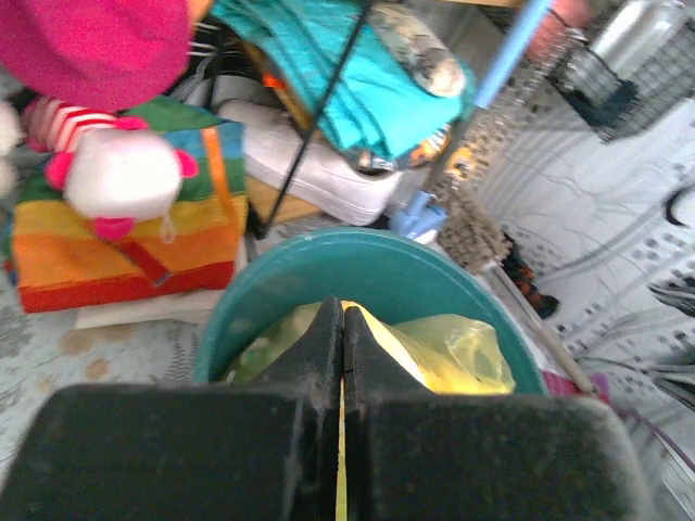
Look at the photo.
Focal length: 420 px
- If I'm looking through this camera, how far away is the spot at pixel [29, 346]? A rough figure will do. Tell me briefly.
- The estimated depth of the spot at pixel [29, 346] from the camera is 44 cm.
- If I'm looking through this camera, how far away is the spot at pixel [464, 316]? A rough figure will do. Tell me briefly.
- The estimated depth of the spot at pixel [464, 316] from the camera is 36 cm.
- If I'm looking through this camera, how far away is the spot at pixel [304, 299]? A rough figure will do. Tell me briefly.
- The estimated depth of the spot at pixel [304, 299] from the camera is 37 cm.
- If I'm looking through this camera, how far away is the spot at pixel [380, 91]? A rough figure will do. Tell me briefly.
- The estimated depth of the spot at pixel [380, 91] from the camera is 45 cm.
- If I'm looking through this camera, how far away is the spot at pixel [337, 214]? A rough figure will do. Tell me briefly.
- The estimated depth of the spot at pixel [337, 214] from the camera is 65 cm.
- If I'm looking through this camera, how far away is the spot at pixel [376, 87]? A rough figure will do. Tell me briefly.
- The estimated depth of the spot at pixel [376, 87] from the camera is 45 cm.
